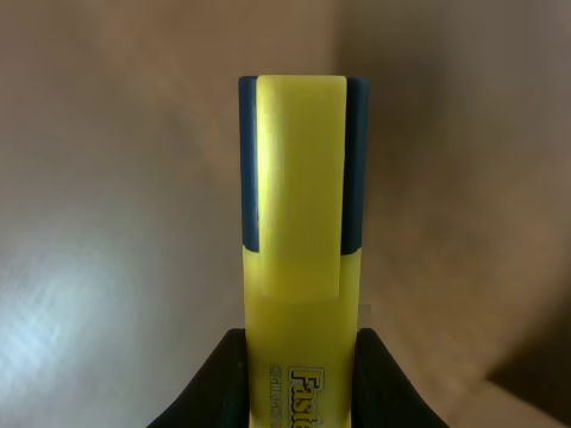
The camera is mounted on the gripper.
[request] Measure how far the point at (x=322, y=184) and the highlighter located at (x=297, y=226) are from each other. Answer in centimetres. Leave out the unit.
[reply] 0.9
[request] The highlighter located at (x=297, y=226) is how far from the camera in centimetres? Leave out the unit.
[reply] 7.4
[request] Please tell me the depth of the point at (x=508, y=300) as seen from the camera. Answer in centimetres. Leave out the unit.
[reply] 25.4
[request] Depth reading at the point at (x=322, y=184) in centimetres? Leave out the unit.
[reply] 7.2
